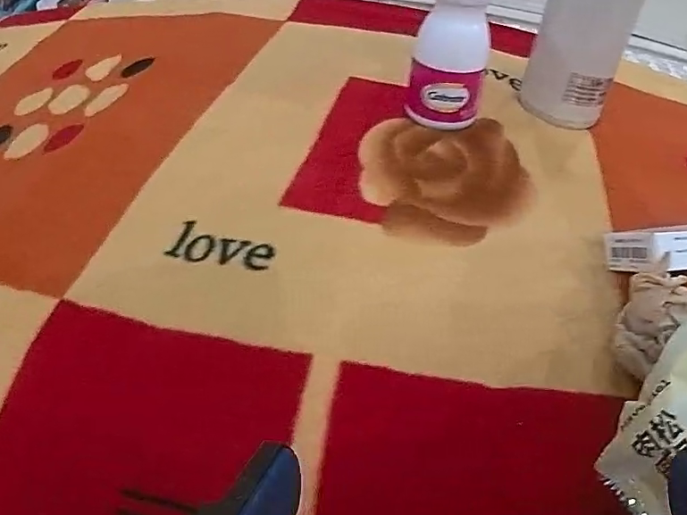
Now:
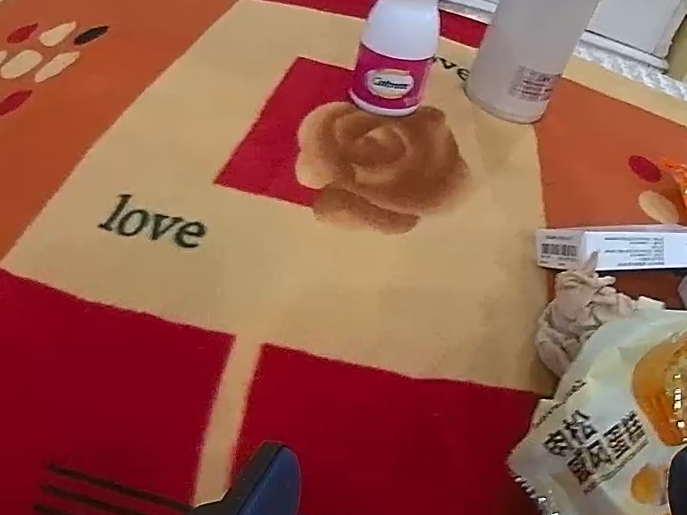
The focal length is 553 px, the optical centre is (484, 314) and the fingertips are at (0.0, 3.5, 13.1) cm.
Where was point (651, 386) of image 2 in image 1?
out of view
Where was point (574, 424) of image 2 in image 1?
[661, 424]
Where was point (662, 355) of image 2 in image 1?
out of view
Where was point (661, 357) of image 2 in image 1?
out of view
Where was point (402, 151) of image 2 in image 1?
[463, 164]
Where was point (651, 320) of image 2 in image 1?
out of view
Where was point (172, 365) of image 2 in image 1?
[248, 386]
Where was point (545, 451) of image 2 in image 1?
[633, 452]
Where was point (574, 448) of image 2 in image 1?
[662, 448]
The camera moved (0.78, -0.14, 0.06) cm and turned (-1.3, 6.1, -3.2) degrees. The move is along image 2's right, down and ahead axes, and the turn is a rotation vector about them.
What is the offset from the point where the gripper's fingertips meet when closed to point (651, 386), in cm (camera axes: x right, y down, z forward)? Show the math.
In image 1: out of view, so can't triangulate
Depth ~ 18.7 cm
Right of the camera ~ 5.9 cm
Down from the camera ~ 2.5 cm
Offset = (right, down, depth) - fingertips = (5.9, 2.5, 18.7) - (0.0, 3.5, 13.1) = (5.9, -1.0, 5.6) cm
Between the fingers? no
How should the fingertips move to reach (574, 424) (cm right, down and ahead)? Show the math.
In image 1: (661, 424)
Lens distortion: too large to triangulate
Depth ~ 17.5 cm
Right of the camera = (x - centre x) * depth / focal length = (574 - 484) * 17.5 / 553 = 2.8 cm
Down from the camera = (y - centre y) * depth / focal length = (424 - 314) * 17.5 / 553 = 3.5 cm
Offset = (right, down, depth) - fingertips = (2.8, 3.5, 17.5) - (0.0, 3.5, 13.1) = (2.8, 0.0, 4.4) cm
Between the fingers? no
